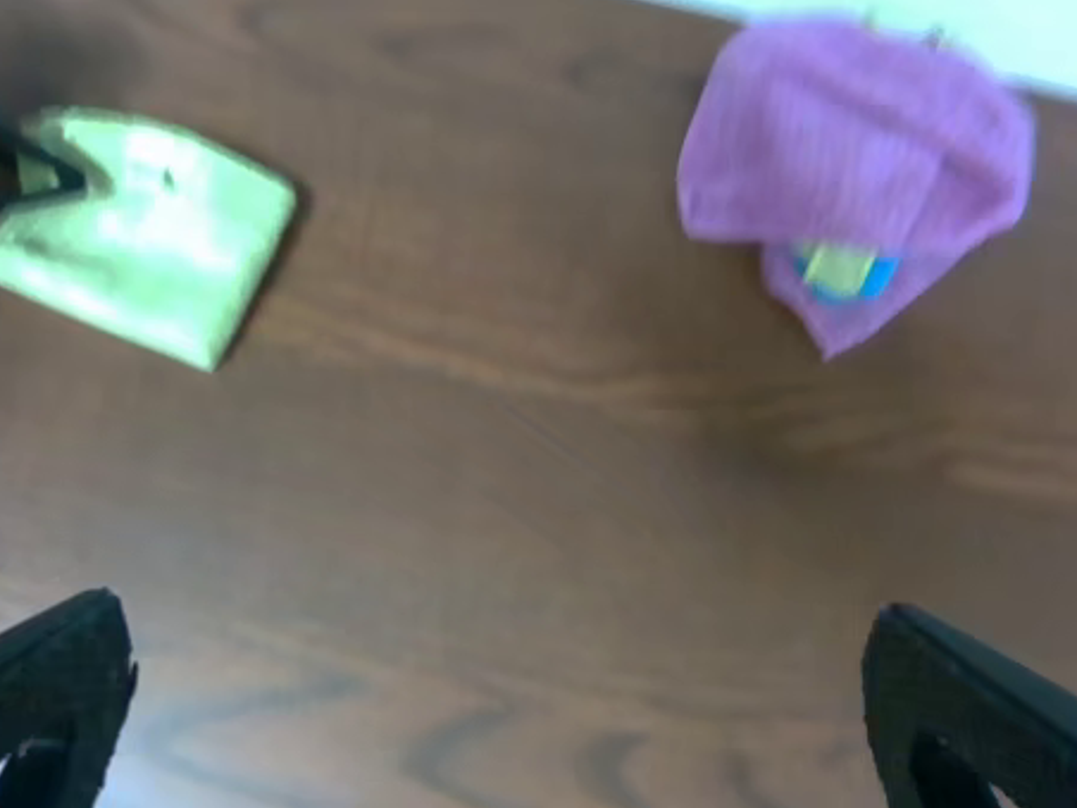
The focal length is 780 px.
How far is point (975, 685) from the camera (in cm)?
7.5
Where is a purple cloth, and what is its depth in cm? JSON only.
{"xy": [861, 139], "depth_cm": 48.2}
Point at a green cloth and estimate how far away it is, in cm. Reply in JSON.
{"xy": [146, 253], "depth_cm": 46.2}
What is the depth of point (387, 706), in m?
0.411
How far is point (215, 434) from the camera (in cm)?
45.0
